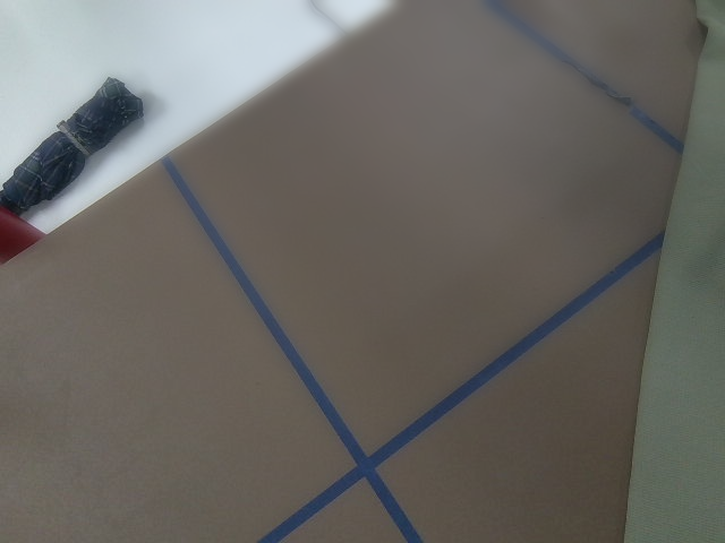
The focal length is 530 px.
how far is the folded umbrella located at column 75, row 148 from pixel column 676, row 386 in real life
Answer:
75.5 cm
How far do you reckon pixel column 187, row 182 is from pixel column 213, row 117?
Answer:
20.7 cm
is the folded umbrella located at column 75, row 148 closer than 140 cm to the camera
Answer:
yes
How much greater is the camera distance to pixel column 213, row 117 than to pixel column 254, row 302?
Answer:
23.6 cm
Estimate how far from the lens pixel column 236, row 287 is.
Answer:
51.1 cm
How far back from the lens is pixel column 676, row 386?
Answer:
41.0 cm
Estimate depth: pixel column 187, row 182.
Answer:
57.1 cm
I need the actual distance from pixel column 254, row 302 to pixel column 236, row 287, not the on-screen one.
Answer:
2.6 cm
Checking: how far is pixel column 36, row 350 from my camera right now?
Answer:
52.3 cm
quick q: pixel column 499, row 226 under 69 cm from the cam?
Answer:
yes
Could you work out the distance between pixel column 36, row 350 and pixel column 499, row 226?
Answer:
46.7 cm
